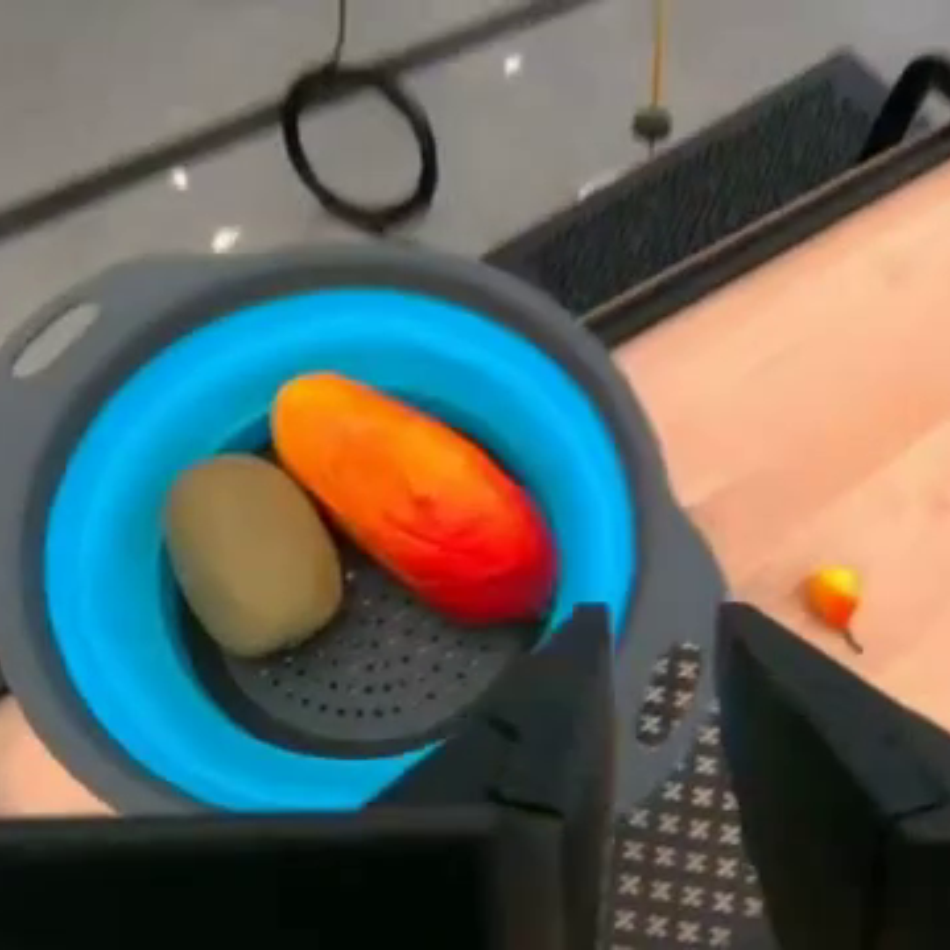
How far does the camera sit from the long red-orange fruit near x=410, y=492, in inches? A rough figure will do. 11 in.
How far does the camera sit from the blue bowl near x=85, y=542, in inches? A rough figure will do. 10 in.
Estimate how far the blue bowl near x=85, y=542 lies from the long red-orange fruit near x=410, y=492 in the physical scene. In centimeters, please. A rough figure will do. 10 cm.
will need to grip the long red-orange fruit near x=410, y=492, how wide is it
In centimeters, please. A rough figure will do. 5 cm.
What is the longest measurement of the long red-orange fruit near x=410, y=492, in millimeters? 120 mm.
